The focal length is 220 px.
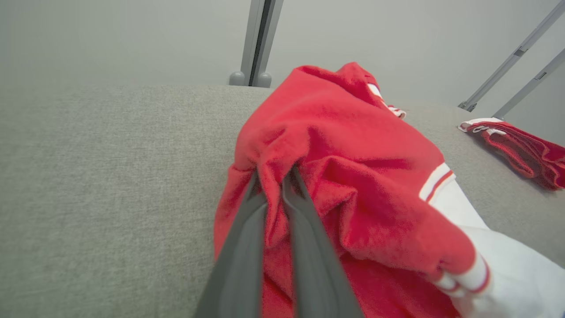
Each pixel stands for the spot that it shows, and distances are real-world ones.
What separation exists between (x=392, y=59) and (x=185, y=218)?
0.745 m

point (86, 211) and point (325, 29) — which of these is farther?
point (325, 29)

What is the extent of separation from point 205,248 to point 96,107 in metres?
0.165

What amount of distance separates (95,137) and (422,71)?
902mm

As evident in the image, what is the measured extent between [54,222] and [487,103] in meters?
1.457

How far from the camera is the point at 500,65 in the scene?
0.853 metres

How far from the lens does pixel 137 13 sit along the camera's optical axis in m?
0.394

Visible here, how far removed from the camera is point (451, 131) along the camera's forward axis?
335mm

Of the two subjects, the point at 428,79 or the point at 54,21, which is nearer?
the point at 54,21

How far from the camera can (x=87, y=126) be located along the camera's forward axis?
167 mm

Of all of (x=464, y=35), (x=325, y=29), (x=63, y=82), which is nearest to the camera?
(x=63, y=82)

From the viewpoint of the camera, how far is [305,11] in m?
0.491

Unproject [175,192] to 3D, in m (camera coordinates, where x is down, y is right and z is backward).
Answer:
(0.027, -0.072, -0.145)

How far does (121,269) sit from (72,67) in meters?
0.521

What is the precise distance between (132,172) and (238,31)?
435 millimetres

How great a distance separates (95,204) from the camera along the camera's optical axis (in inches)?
5.00

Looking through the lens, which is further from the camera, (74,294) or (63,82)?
(63,82)

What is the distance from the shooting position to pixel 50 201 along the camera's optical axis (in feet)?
0.399

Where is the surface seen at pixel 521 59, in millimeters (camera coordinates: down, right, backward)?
(-392, 1003, -851)

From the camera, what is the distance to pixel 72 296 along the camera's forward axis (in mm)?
96

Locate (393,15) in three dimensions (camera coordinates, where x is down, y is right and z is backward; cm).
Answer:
(-36.1, 29.4, -56.0)

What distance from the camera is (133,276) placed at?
108 mm

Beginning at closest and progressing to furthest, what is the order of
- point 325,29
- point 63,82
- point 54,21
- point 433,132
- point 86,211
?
point 86,211, point 63,82, point 433,132, point 54,21, point 325,29
